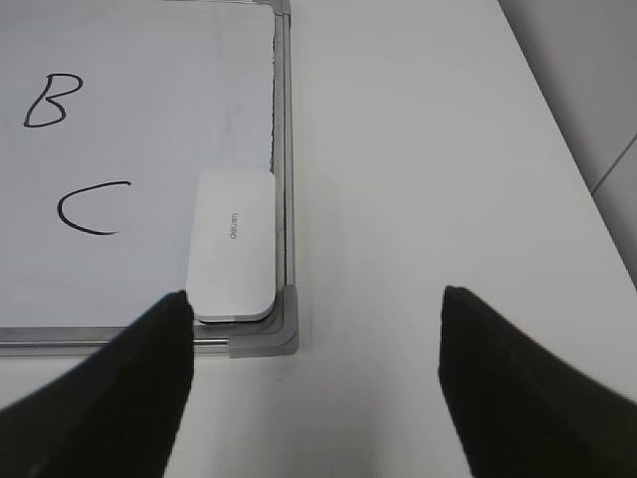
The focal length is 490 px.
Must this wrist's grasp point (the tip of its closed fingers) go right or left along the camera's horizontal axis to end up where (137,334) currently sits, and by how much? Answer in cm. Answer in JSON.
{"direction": "left", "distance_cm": 3.4}

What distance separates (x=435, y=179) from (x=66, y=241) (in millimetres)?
308

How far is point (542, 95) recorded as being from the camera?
55.4 centimetres

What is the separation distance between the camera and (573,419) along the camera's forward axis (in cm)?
6.9

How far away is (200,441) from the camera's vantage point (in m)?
0.30

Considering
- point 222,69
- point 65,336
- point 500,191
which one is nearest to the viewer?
point 65,336

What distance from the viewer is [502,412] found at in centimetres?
9.0

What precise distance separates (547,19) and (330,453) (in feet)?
1.66

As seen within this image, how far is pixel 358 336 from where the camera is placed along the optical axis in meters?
0.35

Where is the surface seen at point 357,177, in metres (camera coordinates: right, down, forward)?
(0.033, -0.038, 0.436)

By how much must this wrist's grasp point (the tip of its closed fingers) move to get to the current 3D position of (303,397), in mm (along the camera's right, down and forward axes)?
(-10, 90, 198)

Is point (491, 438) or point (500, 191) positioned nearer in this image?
point (491, 438)

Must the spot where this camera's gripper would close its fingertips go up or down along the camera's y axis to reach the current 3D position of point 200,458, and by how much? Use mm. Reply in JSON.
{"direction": "down", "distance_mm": 117}

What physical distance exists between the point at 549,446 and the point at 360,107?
44.5 cm

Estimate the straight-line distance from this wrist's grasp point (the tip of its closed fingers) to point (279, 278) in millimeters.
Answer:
240

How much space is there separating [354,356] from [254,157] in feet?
0.63

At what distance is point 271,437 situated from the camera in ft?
1.00

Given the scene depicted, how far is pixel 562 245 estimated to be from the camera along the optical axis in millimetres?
406

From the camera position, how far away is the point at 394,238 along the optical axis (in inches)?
15.73

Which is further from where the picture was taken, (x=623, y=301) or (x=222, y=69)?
(x=222, y=69)

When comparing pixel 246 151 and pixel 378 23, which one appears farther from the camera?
pixel 378 23

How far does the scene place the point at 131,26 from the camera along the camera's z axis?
53.7 cm

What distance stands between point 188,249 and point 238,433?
0.457 feet

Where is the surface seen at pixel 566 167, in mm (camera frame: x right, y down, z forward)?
(230, -49, 460)

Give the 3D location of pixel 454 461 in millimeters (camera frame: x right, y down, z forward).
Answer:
(81, 147, 301)

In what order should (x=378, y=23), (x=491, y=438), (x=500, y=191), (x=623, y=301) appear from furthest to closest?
(x=378, y=23) → (x=500, y=191) → (x=623, y=301) → (x=491, y=438)
